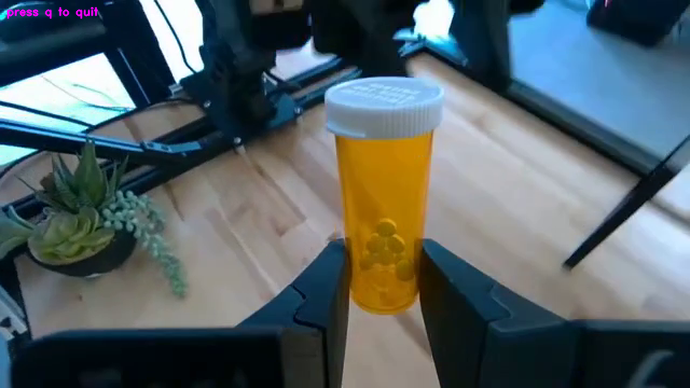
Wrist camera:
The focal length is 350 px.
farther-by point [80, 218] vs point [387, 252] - 11.0 inches.
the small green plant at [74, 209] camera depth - 14.8 inches.
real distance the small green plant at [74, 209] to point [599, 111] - 90.4 inches.
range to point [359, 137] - 3.2 inches.
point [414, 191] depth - 3.5 inches.
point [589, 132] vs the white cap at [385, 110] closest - The white cap at [385, 110].
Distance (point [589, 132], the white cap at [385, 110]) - 23.7 inches.
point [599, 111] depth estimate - 74.7 inches.
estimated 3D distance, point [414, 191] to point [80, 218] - 16.6 inches.
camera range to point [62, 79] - 25.9 inches.
